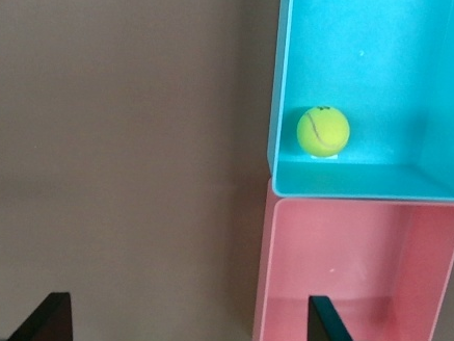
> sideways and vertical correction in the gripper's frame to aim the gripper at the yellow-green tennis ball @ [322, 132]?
139 mm right; 52 mm up
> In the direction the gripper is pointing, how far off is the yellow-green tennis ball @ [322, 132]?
333 mm
